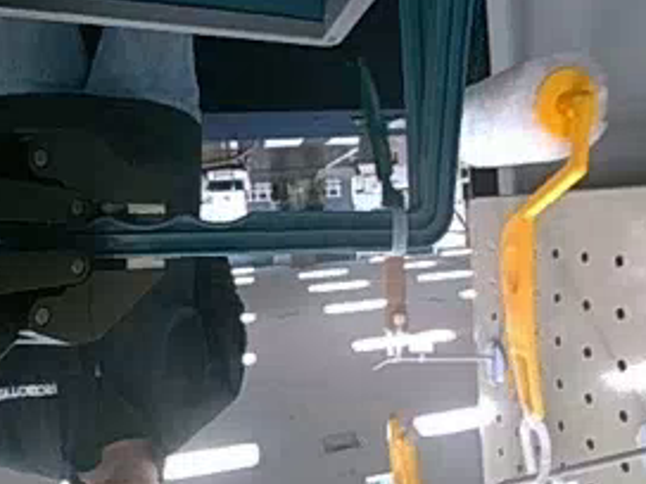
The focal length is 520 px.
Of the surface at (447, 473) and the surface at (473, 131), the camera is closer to the surface at (473, 131).
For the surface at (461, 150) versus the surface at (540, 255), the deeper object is the surface at (540, 255).
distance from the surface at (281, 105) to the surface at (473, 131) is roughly 139 centimetres
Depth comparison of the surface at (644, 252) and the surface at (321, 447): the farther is the surface at (321, 447).
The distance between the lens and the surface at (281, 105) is 156 centimetres.
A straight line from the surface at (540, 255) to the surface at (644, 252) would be 9 centimetres long.
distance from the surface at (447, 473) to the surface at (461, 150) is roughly 355 centimetres
